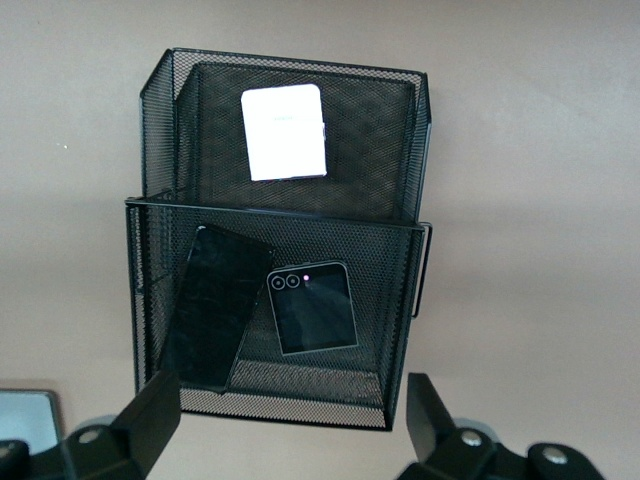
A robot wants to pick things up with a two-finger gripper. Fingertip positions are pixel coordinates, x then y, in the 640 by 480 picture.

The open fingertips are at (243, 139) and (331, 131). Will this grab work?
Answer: Yes

